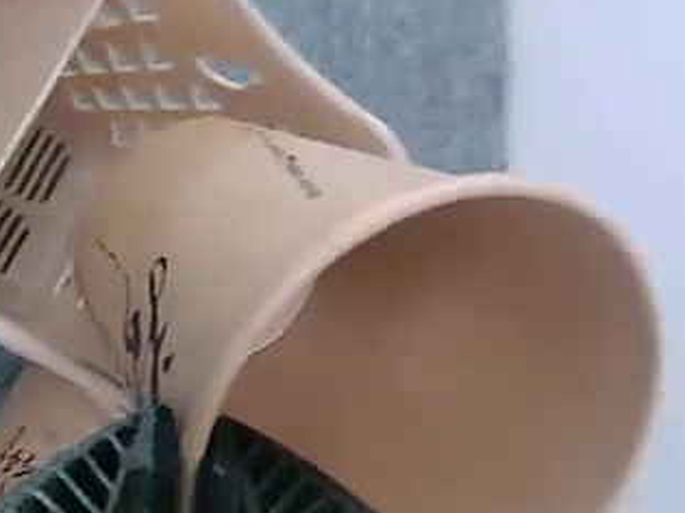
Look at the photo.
Is the cup at column 420, row 351 less than 10 inches away from where the picture was taken? (yes/no) Yes
As seen in the photo, which lies farther from the camera: the point at column 420, row 151 or the point at column 486, row 505? The point at column 420, row 151
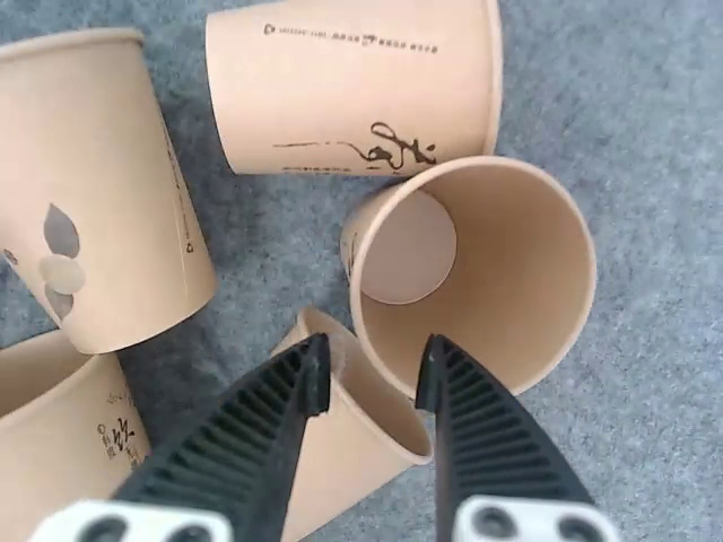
Is the open-mouthed cup at column 475, row 271 less than 4.3 inches away from where the picture was taken? (yes/no) No
As seen in the photo, which lies farther from the camera: the point at column 568, row 304 or the point at column 338, row 253? The point at column 338, row 253
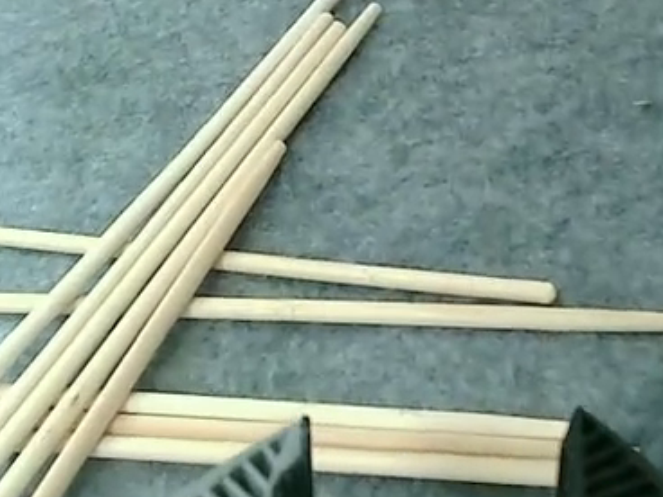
Is the point at column 554, row 31 less than 4.9 inches away from where the picture was taken? (yes/no) No
As seen in the photo, which lies farther from the camera: the chopsticks at column 235, row 289 or the point at column 130, row 62? The point at column 130, row 62
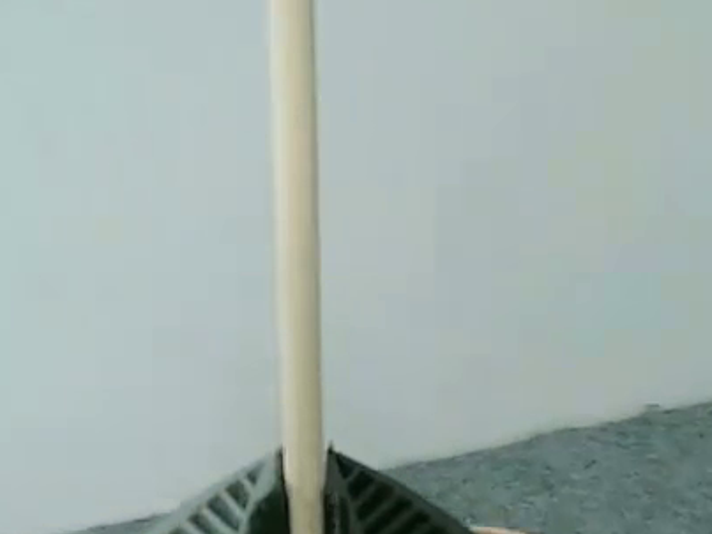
Is the point at column 698, row 446 less than 50 inches away from where the picture was taken? (yes/no) Yes
As seen in the photo, which lies farther from the camera: the point at column 587, row 94 or the point at column 672, row 381? The point at column 672, row 381
